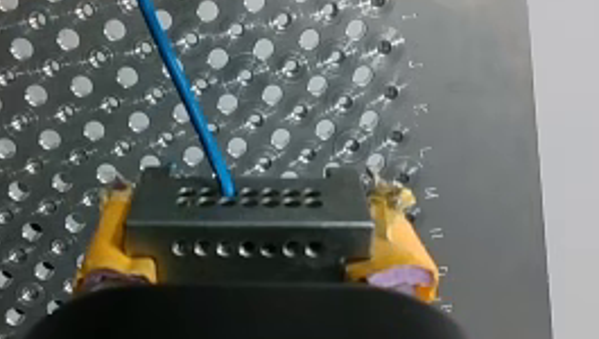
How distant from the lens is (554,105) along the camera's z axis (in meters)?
0.35

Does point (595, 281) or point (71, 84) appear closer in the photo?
point (71, 84)

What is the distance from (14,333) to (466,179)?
0.767 ft

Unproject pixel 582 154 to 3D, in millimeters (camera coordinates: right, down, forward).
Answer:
(142, -7, 355)

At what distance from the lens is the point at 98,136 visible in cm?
30.5

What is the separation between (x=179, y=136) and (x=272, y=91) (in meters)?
0.05

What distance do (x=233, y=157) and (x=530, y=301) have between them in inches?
6.84

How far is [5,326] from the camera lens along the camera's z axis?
0.32 metres

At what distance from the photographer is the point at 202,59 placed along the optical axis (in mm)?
316

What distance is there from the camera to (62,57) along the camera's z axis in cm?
29.1

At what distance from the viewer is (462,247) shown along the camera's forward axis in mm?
353

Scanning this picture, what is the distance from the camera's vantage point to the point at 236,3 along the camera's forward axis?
1.019 feet

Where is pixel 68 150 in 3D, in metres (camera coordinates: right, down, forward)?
(-0.105, -0.009, 0.303)

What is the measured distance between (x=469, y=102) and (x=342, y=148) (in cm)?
6.3

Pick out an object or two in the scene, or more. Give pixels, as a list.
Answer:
- blue cable [166, 53]
- grey connector block [245, 218]

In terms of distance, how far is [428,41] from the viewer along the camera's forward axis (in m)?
0.32
